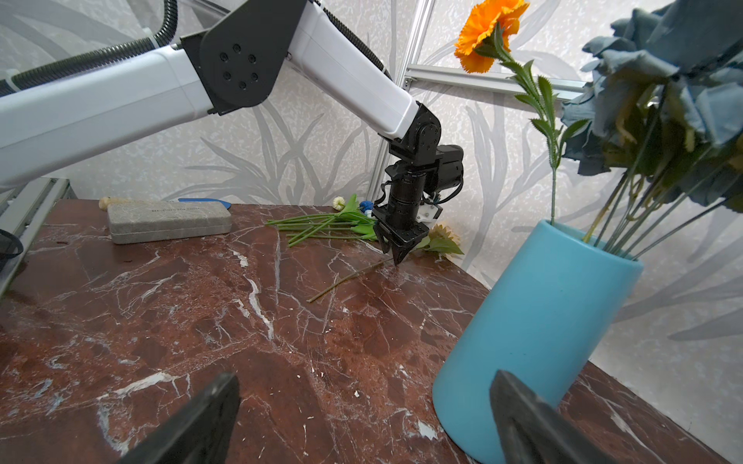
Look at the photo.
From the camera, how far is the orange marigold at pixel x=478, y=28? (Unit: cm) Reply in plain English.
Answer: From the viewpoint of this photo, the orange marigold at pixel x=478, y=28 is 27.2 cm away.
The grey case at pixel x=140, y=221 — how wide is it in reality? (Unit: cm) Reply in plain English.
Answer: The real width of the grey case at pixel x=140, y=221 is roughly 6.6 cm.
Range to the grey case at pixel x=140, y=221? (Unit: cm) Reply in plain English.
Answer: Relative to the camera, the grey case at pixel x=140, y=221 sits at a depth of 38.7 cm.
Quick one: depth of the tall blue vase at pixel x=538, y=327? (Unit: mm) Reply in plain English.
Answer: The camera is separated from the tall blue vase at pixel x=538, y=327 by 206 mm.
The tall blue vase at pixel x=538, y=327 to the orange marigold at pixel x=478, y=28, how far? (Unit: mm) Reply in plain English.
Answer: Straight-line distance, the tall blue vase at pixel x=538, y=327 to the orange marigold at pixel x=478, y=28: 279 mm.
